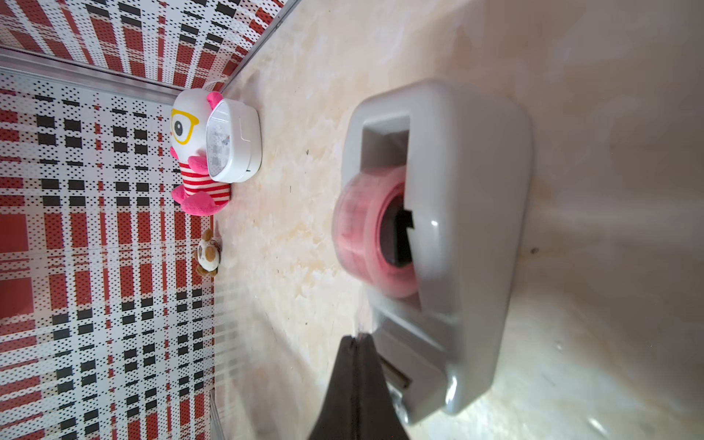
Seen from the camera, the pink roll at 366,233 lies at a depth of 8 cm.
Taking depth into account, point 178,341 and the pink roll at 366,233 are 79 cm apart.
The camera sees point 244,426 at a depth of 42 cm.
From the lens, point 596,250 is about 8 cm away.
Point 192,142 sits 37 cm from the camera.
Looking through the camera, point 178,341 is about 65 cm away.
